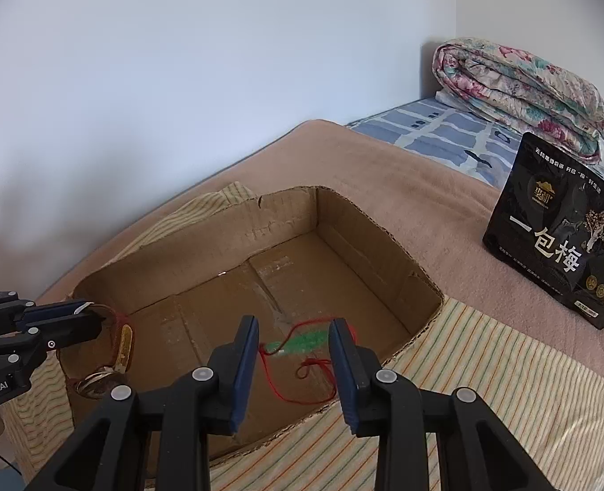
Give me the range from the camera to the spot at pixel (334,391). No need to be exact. ~18 cm
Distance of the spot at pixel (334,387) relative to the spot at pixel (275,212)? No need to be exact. ~16 cm
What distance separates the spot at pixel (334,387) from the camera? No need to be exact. ~18 cm
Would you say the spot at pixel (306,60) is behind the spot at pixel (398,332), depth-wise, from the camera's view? yes
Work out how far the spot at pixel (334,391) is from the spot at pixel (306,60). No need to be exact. ~53 cm
